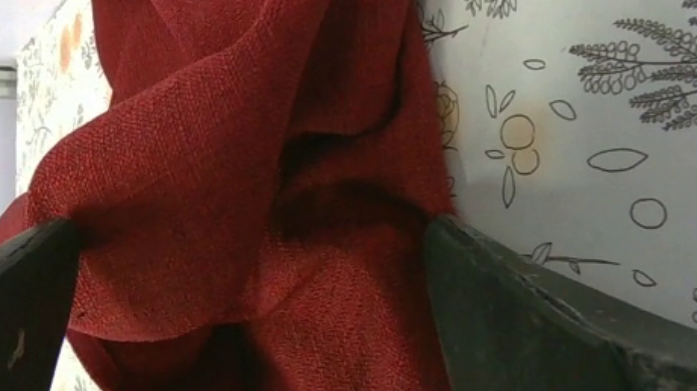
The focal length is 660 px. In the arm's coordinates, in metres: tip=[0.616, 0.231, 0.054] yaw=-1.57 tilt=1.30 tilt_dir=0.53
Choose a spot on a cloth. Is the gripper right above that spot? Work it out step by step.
Cloth: pixel (249, 187)
Spot straight below the gripper: (249, 230)
Offset right in the image ≈ 0.004 m
Offset up in the image ≈ 0.009 m
Image right, in the arm's axes = (cos(yaw), sin(yaw)) = (cos(-1.57), sin(-1.57)) = (0.001, -1.000)
Image up, in the arm's axes = (-sin(yaw), cos(yaw)) = (1.000, 0.001)
Move = offset right · image right + offset up · image up = 0.004 · (0.001, -1.000) + 0.009 · (1.000, 0.001) = (0.009, -0.004) m
Target = tip + move = (0.616, 0.231) + (0.009, -0.004) = (0.625, 0.227) m
Distance to move = √(0.009² + (-0.004)²) = 0.010 m
Lined up (within 0.02 m)? 0.010 < 0.02, so yes
